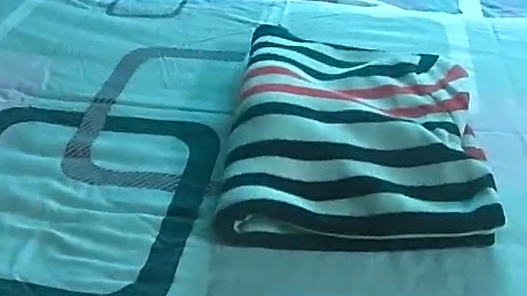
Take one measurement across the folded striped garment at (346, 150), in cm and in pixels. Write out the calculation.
True size ≈ 21.4 cm
Edge pixels: (230, 129), (494, 177)
Size in the image = √((494 - 230)² + (177 - 129)²) = 268 px
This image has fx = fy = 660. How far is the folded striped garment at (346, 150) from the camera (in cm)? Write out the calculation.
Distance from the camera = focal length · true size / size in the image = 660 · 21.4 / 268 = 52.7 cm
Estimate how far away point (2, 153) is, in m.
0.548
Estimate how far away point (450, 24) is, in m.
0.788
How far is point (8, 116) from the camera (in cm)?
59.6
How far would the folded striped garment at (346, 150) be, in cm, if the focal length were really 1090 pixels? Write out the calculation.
Distance from the camera = focal length · true size / size in the image = 1090 · 21.4 / 268 = 87.0 cm
